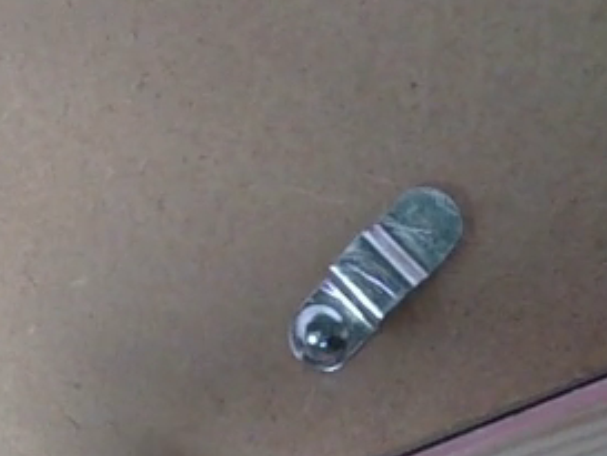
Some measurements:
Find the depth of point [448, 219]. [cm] 9.9
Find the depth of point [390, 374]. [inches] 4.1
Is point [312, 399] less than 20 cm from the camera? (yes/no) yes
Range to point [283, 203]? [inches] 4.2
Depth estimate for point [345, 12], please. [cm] 10.3
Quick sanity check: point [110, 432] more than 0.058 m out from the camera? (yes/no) yes
